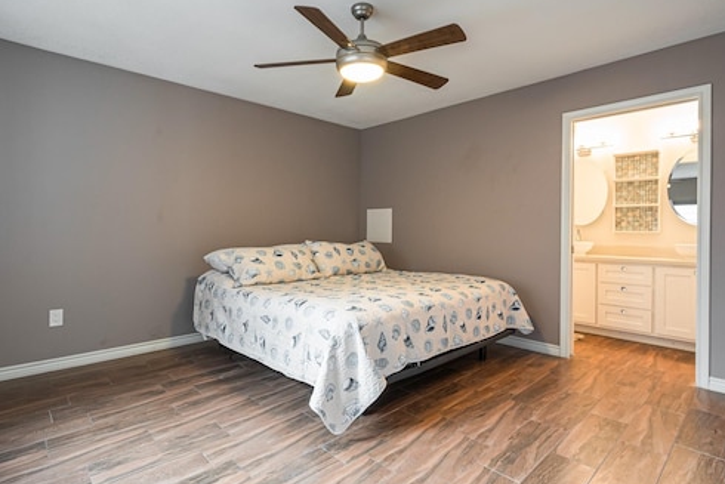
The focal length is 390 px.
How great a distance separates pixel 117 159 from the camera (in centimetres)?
325

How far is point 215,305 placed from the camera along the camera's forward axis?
3295 millimetres

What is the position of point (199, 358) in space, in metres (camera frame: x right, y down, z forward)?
(-1.39, 0.98, 3.35)

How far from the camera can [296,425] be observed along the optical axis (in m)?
2.28

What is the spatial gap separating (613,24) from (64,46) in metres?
3.90

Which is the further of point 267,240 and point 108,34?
point 267,240

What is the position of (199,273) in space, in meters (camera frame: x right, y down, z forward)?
(-1.59, 0.29, 3.78)

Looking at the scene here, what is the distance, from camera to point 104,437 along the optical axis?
211 cm

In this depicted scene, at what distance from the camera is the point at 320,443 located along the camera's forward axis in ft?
6.89

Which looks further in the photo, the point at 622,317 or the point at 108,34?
the point at 622,317

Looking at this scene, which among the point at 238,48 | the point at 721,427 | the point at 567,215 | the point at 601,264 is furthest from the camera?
the point at 601,264

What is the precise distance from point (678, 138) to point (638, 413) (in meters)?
3.14

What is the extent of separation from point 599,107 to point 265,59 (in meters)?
2.77

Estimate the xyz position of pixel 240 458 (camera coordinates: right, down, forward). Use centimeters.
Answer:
(-60, 105, 196)

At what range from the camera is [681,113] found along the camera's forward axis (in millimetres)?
4071

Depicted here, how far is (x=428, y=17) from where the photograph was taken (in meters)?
2.42

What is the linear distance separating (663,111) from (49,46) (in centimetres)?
570

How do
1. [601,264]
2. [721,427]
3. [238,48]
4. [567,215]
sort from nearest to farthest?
[721,427], [238,48], [567,215], [601,264]

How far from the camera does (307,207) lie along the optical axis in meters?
4.68

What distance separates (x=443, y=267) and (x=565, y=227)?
1.36m

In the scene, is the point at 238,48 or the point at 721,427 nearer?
the point at 721,427

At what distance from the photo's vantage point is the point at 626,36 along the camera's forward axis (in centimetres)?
272

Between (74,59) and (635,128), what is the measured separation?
18.1 feet
